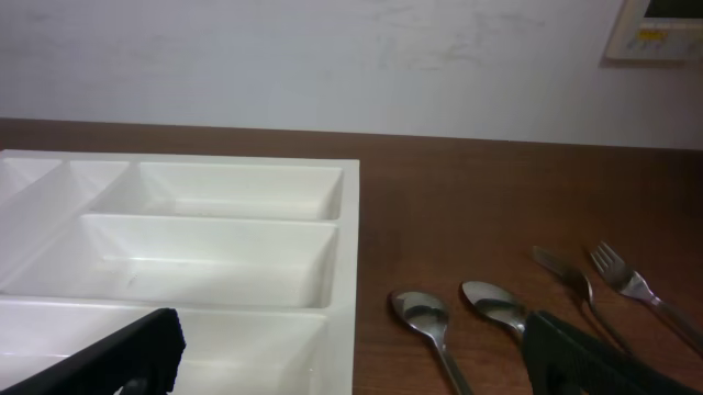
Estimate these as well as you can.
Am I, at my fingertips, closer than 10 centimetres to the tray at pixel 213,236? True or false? false
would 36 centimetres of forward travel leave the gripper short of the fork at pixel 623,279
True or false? false
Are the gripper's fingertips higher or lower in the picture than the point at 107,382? higher
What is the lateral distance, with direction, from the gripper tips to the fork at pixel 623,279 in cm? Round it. 26 centimetres right
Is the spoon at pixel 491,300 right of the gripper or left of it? right
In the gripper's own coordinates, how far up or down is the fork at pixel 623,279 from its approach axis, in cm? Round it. 14 centimetres down
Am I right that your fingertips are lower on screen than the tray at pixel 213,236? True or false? true
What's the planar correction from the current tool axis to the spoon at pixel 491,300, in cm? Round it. 13 centimetres right, 15 centimetres down
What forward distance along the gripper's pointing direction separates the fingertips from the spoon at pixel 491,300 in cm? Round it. 18 centimetres
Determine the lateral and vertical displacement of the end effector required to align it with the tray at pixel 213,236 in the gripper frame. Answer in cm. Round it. 13 centimetres left, 10 centimetres down
